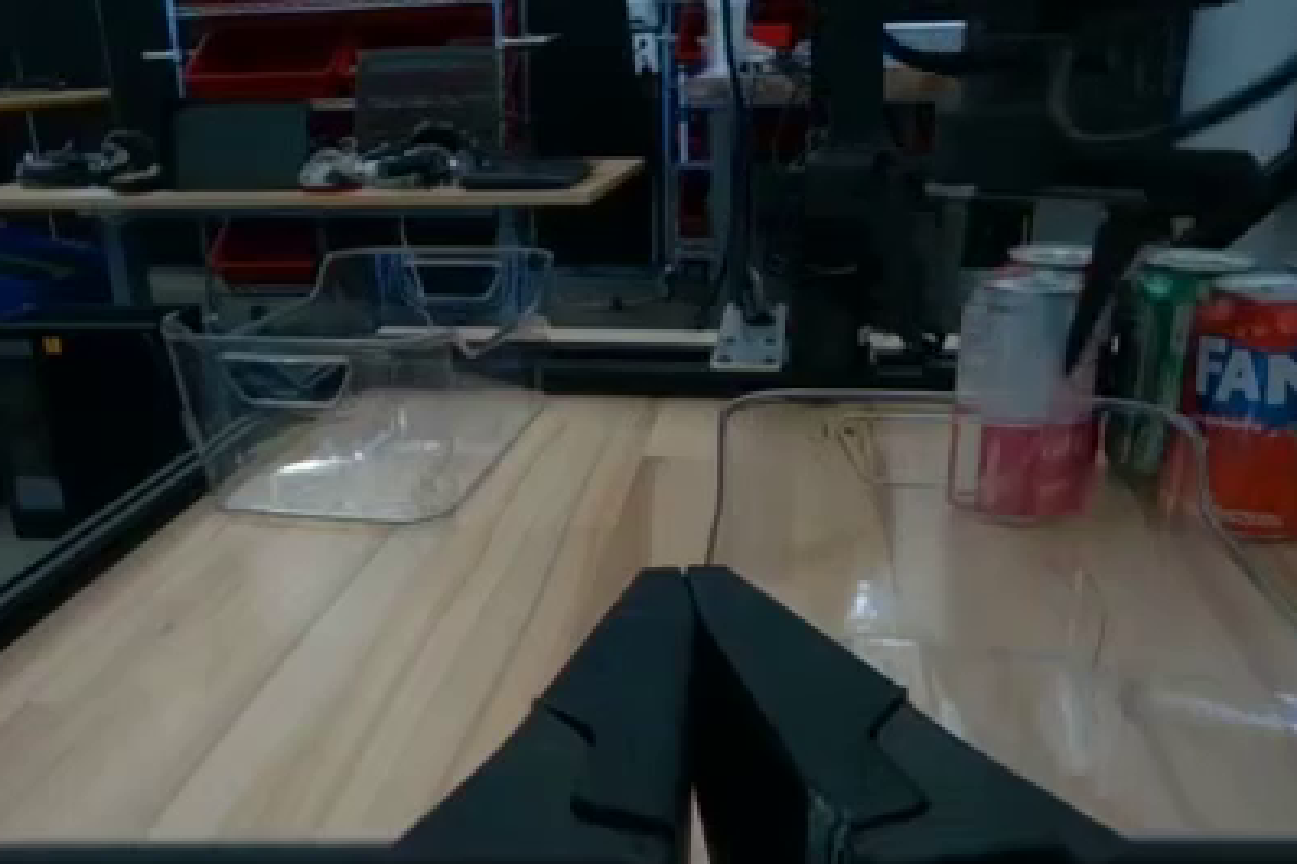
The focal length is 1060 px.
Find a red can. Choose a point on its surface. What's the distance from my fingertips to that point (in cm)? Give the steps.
Where the fingertips would meet: at (676, 620), depth ≈ 11.0 cm
Red can: at (1269, 370), depth ≈ 48.3 cm
Forward = object depth - fingertip depth = 48.3 - 11.0 = 37.3 cm
Right of the fingertips ≈ 30.9 cm
Down from the fingertips ≈ -4.9 cm
Distance = √(forward² + right² + down²) = √(37.3² + 30.9² + (-4.9)²) = 48.7 cm
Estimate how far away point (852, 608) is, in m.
0.48
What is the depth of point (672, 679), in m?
0.08
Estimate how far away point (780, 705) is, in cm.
7.4
